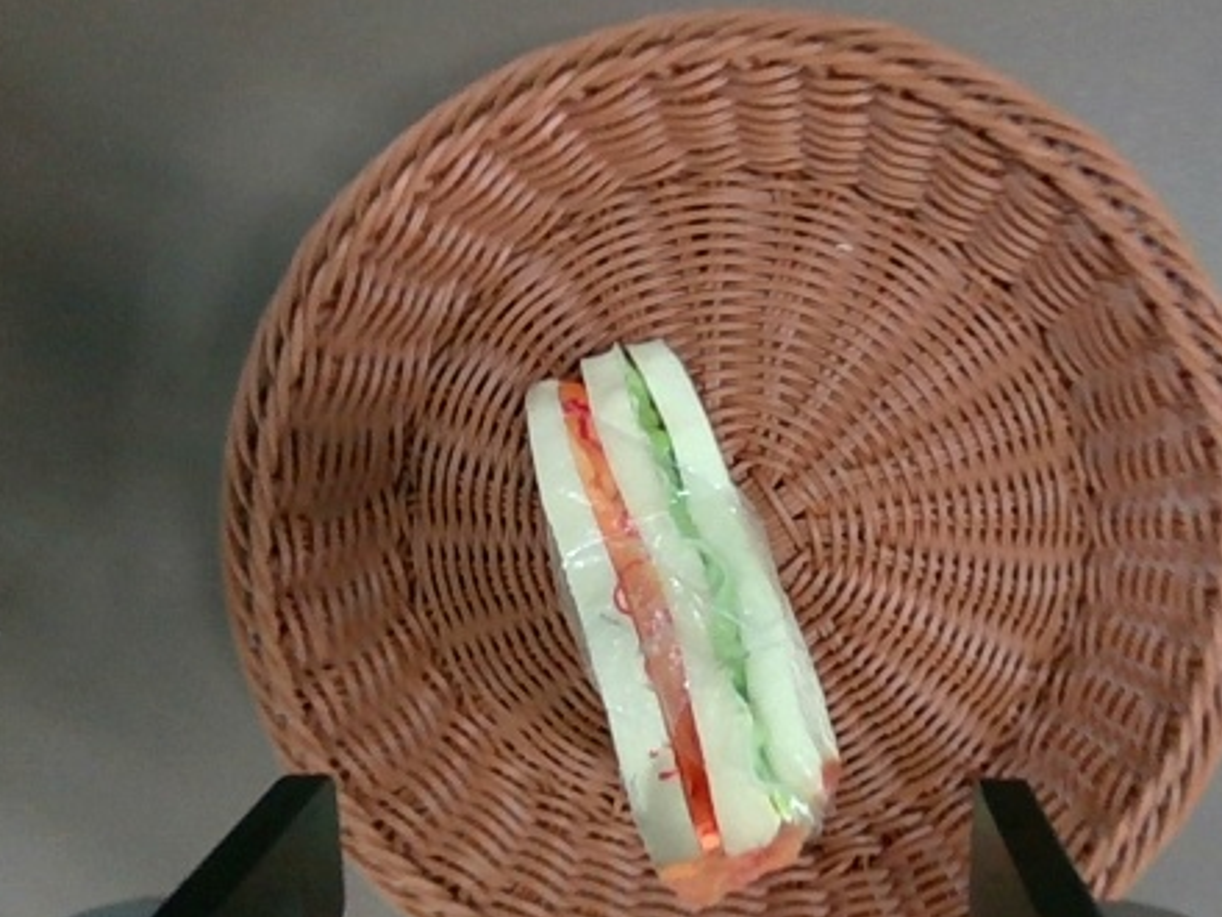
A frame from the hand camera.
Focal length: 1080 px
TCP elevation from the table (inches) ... 7.5
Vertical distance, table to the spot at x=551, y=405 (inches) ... 1.6
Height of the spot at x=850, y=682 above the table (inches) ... 0.6
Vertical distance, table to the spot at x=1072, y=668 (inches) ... 0.8
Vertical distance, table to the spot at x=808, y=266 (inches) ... 0.6
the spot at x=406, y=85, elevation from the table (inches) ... 0.0
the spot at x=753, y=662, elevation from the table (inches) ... 3.8
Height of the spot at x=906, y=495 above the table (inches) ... 0.8
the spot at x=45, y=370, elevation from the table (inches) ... 0.0
